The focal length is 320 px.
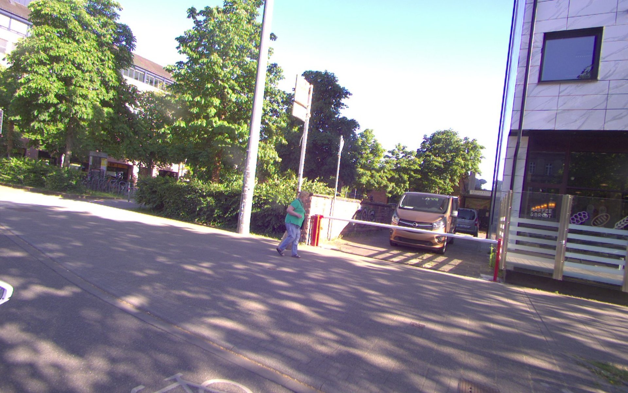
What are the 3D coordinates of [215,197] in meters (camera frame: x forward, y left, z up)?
(14.20, 4.39, 0.33)

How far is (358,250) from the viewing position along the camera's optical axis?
10281 millimetres

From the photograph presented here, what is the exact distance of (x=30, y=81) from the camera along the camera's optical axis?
55.7 ft

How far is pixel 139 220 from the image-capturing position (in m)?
11.7

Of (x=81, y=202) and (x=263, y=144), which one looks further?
(x=81, y=202)

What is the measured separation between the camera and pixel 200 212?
1285cm

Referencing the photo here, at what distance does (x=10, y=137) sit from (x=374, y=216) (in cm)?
2608

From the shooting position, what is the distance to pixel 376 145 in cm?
3353

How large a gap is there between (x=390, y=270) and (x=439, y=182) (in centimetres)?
2859

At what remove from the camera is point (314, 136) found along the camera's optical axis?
883 inches

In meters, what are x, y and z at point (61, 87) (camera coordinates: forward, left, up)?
(17.42, 13.73, 6.11)

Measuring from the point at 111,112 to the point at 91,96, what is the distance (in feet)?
5.45

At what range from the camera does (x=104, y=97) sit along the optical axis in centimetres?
2033

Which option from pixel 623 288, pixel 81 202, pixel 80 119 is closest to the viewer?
pixel 623 288

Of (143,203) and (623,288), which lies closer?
(623,288)

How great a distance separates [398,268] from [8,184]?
23683 mm

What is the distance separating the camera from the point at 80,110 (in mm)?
17610

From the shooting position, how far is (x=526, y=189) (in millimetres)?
11584

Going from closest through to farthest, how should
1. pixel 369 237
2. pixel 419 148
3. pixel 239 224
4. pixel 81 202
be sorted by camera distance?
pixel 239 224 → pixel 369 237 → pixel 81 202 → pixel 419 148

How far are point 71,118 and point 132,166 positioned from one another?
143 ft

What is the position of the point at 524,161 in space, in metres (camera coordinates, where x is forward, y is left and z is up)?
(11.26, -7.30, 1.45)

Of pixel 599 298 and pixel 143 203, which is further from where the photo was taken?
pixel 143 203

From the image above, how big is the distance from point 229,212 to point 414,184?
2645 centimetres
